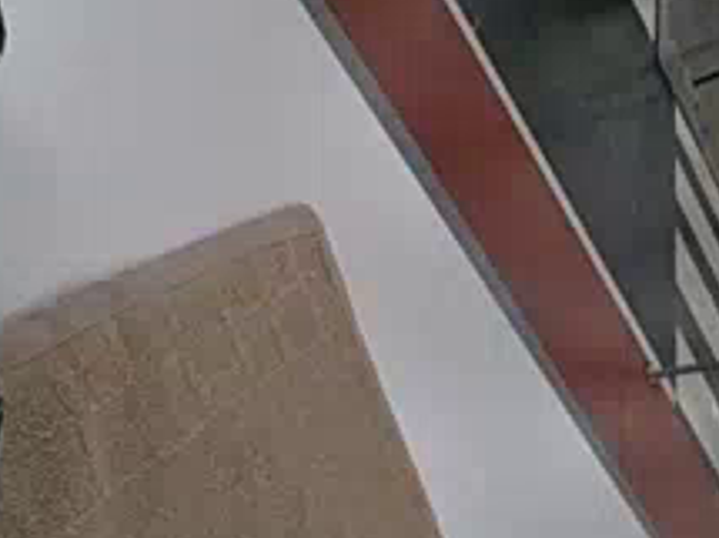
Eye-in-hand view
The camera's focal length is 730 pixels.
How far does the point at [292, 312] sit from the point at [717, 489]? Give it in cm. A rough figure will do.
about 416cm

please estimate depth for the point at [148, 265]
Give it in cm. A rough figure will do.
about 30cm

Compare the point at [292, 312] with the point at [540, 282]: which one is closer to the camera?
the point at [292, 312]

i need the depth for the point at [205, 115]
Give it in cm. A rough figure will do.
about 35cm

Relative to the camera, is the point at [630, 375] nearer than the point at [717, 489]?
yes

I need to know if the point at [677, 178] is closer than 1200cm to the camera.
yes

